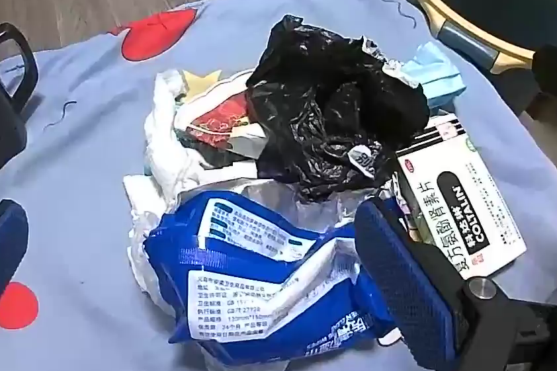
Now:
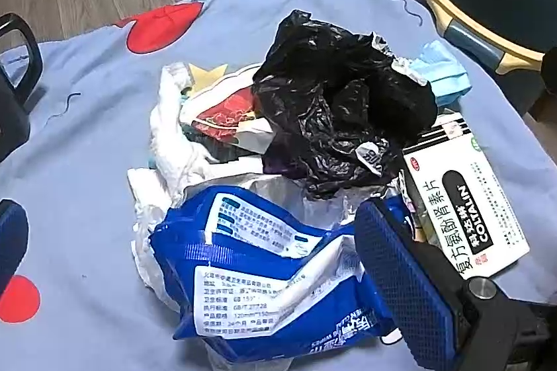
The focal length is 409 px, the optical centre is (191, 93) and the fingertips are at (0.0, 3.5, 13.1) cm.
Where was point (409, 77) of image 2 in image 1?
[400, 79]
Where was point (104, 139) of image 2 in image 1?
[99, 146]
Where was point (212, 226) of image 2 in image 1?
[205, 231]
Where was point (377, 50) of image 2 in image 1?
[368, 54]
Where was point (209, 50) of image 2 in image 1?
[203, 56]
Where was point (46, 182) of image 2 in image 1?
[43, 189]
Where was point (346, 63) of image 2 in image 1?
[338, 67]
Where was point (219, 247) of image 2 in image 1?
[213, 251]
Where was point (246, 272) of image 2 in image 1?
[239, 275]
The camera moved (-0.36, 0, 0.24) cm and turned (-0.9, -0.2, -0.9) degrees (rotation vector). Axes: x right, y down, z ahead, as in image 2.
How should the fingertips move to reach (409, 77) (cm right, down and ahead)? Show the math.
In image 1: (400, 79)
Lens distortion: too large to triangulate
Depth by eye ≈ 21.1 cm
Right of the camera ≈ 12.6 cm
Down from the camera ≈ -1.0 cm
Offset = (right, down, depth) - fingertips = (12.6, -1.0, 21.1) - (0.0, 3.5, 13.1) = (12.6, -4.5, 8.0) cm
Is that point where the fingertips would close? no
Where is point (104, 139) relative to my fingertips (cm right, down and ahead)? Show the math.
In image 1: (99, 146)
Lens distortion: small
Corrected for the turn = (99, 146) rotated by (0.9, 0.2, 0.9) degrees = (100, 138)
Shift in x = 100 - 104 = -4 px, too small to triangulate
Depth by eye ≈ 32.7 cm
Right of the camera ≈ -7.1 cm
Down from the camera ≈ 3.8 cm
Offset = (right, down, depth) - fingertips = (-7.1, 3.8, 32.7) - (0.0, 3.5, 13.1) = (-7.1, 0.3, 19.6) cm
Is that point where the fingertips would close? no
